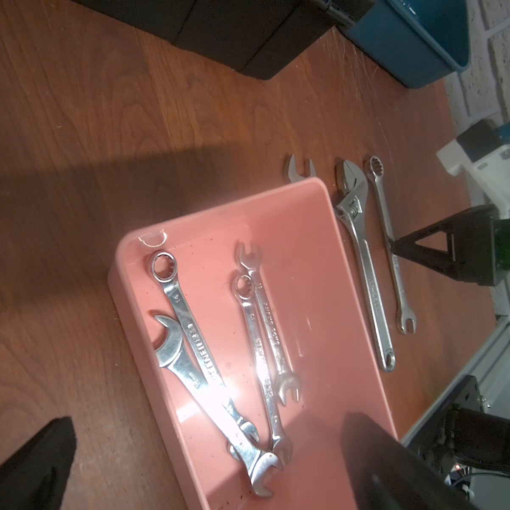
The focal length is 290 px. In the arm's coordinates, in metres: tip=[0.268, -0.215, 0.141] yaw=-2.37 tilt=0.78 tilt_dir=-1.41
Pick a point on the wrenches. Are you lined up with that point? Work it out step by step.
Wrenches: at (197, 347)
Going straight down, the gripper lands at: (124, 356)
Gap right in the picture ≈ 0.056 m
Gap up in the picture ≈ 0.003 m
Picture right, in the arm's axes = (cos(yaw), sin(yaw)) = (cos(-2.37), sin(-2.37)) = (-0.717, -0.697)
Picture up, in the arm's axes = (-sin(yaw), cos(yaw)) = (0.697, -0.717)
Move = gap right × picture right + gap up × picture up = 0.056 × (-0.717, -0.697) + 0.003 × (0.697, -0.717) = (-0.038, -0.041) m
Target = tip + move = (0.268, -0.215) + (-0.038, -0.041) = (0.230, -0.256) m
Distance to move = √((-0.038)² + (-0.041)²) = 0.056 m
Lined up (within 0.02 m)? 0.056 ≥ 0.02, so no
